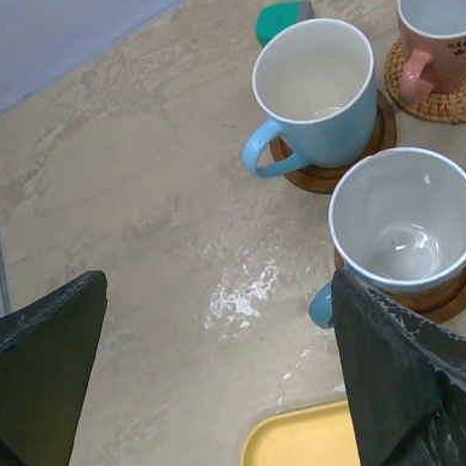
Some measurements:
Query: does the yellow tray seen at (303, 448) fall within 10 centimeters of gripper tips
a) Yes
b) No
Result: b)
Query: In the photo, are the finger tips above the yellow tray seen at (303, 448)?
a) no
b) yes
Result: b)
